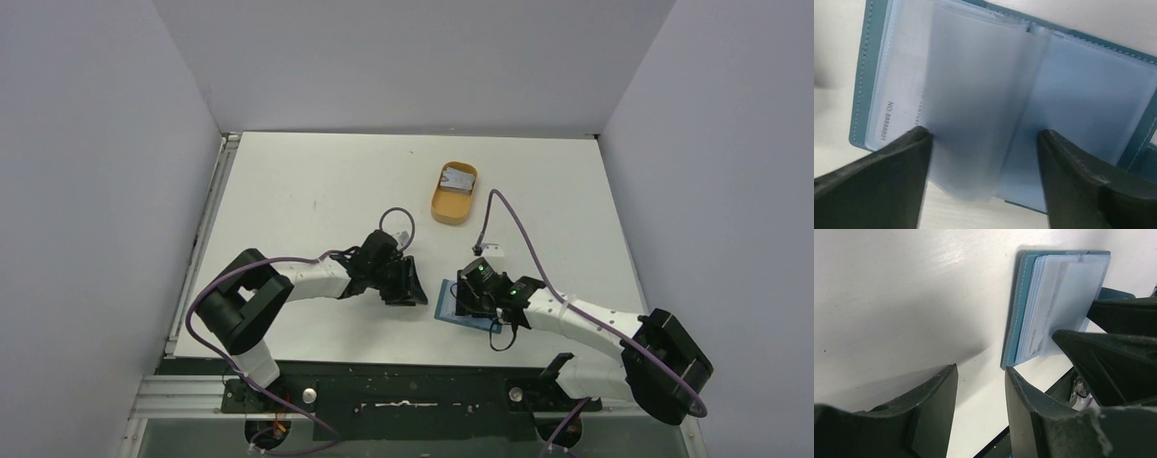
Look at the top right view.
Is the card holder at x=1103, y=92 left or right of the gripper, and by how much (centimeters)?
Right: 6 centimeters
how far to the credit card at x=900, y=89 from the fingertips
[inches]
2 inches
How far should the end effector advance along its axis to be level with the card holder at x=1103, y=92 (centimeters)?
1 centimeter
